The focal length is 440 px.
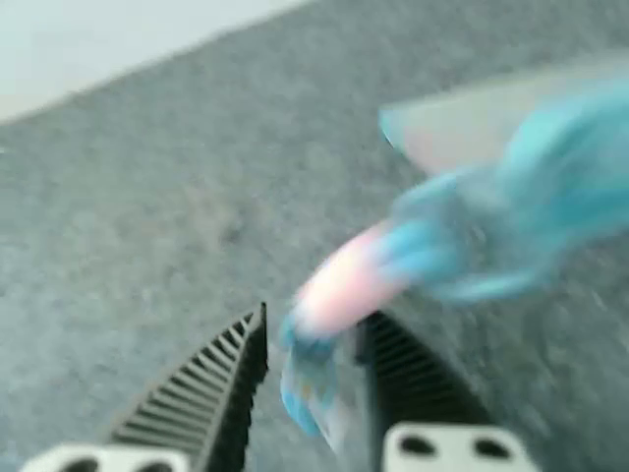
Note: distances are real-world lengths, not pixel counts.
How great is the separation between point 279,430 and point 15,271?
9.05 inches

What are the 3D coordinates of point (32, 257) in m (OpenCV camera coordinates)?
(-0.197, 0.013, 0.313)

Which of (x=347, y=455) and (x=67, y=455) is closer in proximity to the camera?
(x=67, y=455)

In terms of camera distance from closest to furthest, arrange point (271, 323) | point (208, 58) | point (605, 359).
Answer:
point (605, 359) < point (271, 323) < point (208, 58)

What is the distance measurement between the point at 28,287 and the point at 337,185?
0.22 metres

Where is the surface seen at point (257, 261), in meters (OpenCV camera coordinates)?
(-0.031, 0.012, 0.249)

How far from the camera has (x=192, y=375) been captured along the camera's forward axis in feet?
0.31

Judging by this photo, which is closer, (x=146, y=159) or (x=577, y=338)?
(x=577, y=338)

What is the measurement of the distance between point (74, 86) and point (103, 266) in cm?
23.9

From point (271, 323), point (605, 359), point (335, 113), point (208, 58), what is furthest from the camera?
point (208, 58)

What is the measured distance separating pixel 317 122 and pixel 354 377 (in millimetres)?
154

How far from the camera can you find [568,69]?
231 millimetres

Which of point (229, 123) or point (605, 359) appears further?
point (229, 123)

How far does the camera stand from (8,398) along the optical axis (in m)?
0.27

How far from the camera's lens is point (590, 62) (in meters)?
0.23

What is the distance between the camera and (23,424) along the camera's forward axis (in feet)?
0.85

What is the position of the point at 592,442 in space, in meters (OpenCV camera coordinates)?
(0.106, 0.077, 0.167)

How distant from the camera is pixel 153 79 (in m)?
0.35

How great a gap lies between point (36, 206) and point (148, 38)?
0.589 feet

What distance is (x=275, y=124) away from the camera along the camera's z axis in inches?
11.31

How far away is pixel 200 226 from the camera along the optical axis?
0.896 feet

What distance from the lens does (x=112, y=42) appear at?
16.04 inches

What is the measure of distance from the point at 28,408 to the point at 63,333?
46 millimetres
